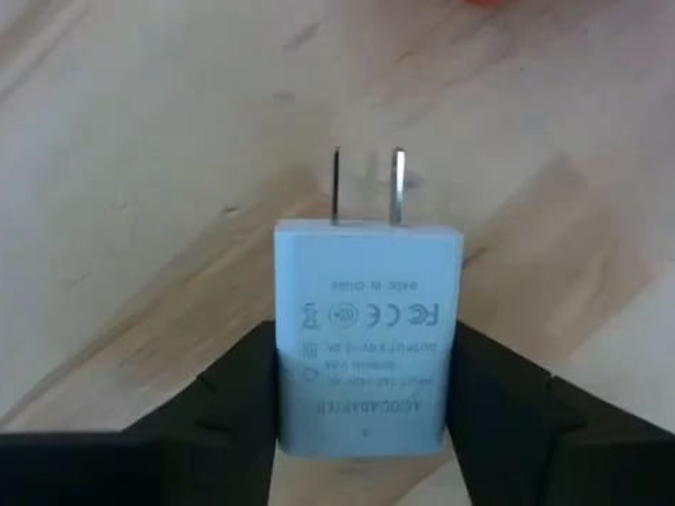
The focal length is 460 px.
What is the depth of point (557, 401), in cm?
6.6
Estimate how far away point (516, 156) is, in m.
0.105
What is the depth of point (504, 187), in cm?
10.6
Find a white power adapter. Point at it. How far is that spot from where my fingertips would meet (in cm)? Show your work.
Where the fingertips would meet: pixel (364, 336), depth ≈ 11.0 cm
White power adapter: pixel (366, 274), depth ≈ 8.4 cm
Forward = object depth − fingertip depth = 8.4 − 11.0 = -2.6 cm
Right of the fingertips ≈ -0.2 cm
Down from the fingertips ≈ -1.6 cm
Straight-line distance = √(forward² + right² + down²) = √((-2.6)² + (-0.2)² + (-1.6)²) = 3.1 cm
